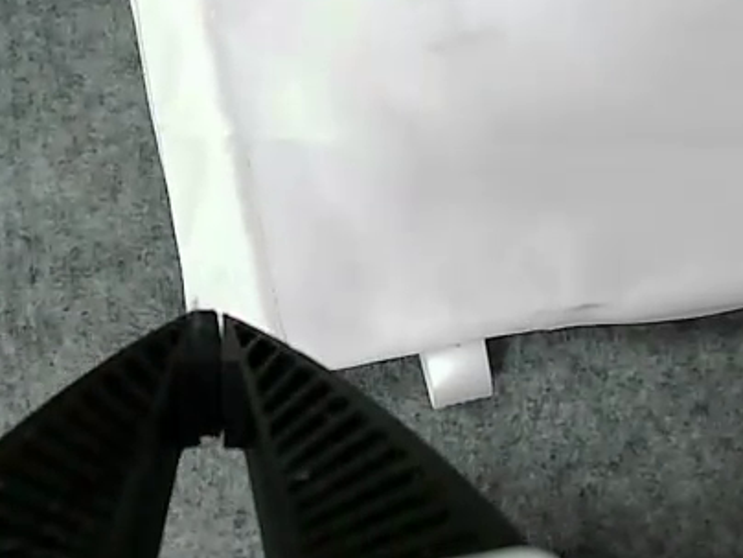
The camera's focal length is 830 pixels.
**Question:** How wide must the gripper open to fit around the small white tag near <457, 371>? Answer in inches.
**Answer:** 0.6 in

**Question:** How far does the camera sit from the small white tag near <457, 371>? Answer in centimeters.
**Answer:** 19.4 cm

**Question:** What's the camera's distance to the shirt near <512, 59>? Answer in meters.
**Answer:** 0.192 m

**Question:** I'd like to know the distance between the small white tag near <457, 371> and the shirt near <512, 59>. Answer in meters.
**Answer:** 0.073 m

